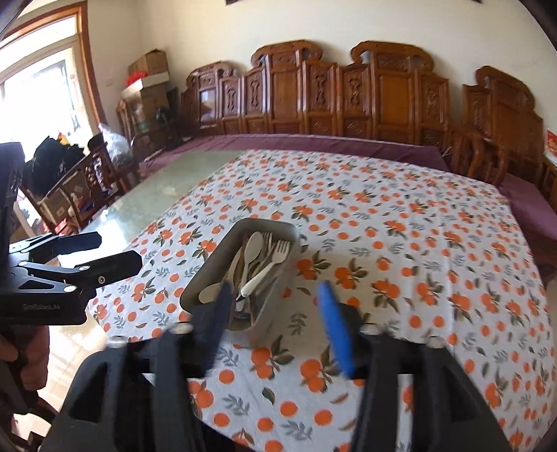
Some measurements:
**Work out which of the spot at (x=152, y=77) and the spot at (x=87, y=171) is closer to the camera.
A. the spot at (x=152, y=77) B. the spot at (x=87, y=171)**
B

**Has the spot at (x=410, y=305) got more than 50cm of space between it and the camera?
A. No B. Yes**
A

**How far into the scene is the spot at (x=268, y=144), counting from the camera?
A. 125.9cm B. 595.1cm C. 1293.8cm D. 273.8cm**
A

